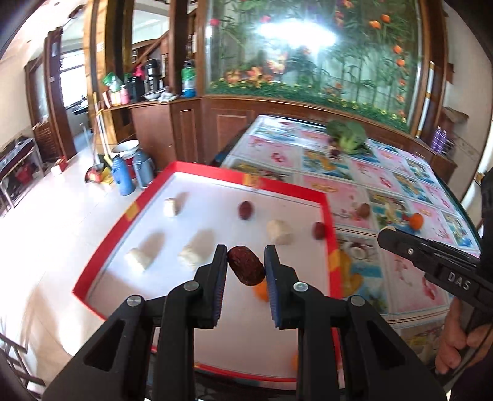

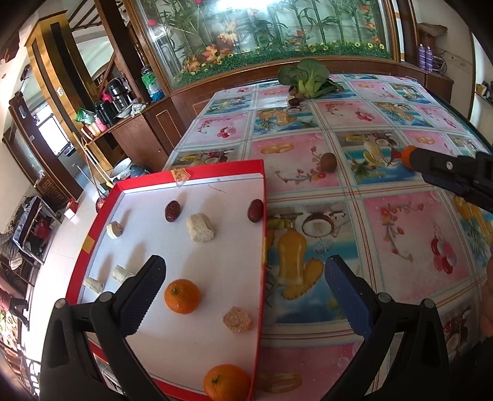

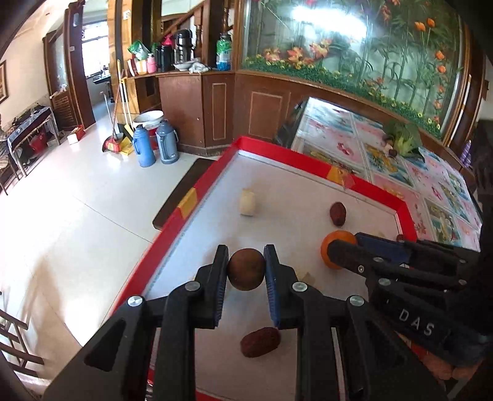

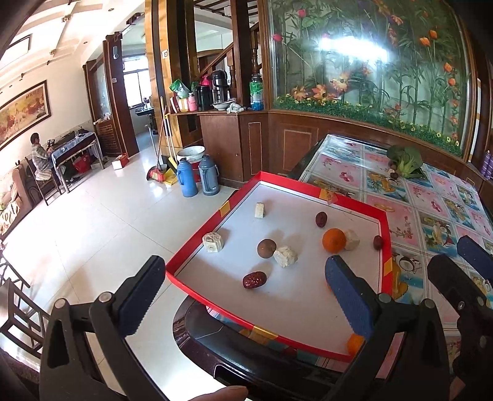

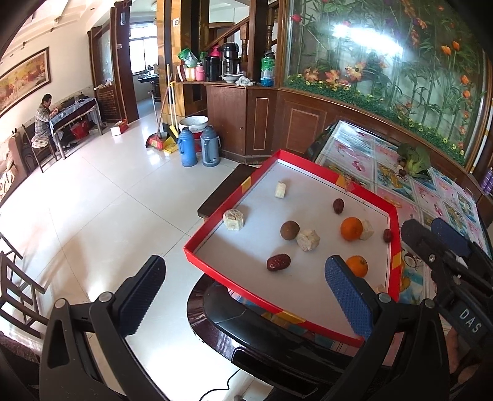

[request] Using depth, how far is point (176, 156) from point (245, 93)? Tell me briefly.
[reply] Close to 96.1 cm.
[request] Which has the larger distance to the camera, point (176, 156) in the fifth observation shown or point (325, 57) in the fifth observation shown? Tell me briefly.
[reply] Probably point (176, 156) in the fifth observation shown.
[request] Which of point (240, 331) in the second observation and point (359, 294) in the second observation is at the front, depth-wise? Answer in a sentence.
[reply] That's point (359, 294) in the second observation.
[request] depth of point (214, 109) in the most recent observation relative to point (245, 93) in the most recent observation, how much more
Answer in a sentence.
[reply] My estimate is 23.2 cm.
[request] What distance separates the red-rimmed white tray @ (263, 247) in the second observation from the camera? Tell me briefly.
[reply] Roughly 15.3 cm from the viewpoint.
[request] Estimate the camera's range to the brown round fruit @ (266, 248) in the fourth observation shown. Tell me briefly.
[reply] Roughly 23.1 cm.
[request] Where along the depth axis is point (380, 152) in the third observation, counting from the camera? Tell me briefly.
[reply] Somewhere near 36.3 cm.
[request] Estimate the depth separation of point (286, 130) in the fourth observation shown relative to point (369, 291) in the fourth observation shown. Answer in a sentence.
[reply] Point (286, 130) in the fourth observation shown is 134.1 cm farther back.
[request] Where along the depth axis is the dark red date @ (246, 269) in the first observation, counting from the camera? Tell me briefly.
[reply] Maybe 10.8 cm.
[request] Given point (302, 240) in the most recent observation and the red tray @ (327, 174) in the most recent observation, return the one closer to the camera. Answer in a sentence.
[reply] Pretty sure it's point (302, 240) in the most recent observation.
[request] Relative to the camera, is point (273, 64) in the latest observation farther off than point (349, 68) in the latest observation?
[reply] Yes.
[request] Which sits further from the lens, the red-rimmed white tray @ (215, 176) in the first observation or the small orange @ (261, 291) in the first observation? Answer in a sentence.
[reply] The more distant is the red-rimmed white tray.
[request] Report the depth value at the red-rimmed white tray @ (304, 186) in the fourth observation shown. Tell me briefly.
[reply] 34.0 cm, roughly.
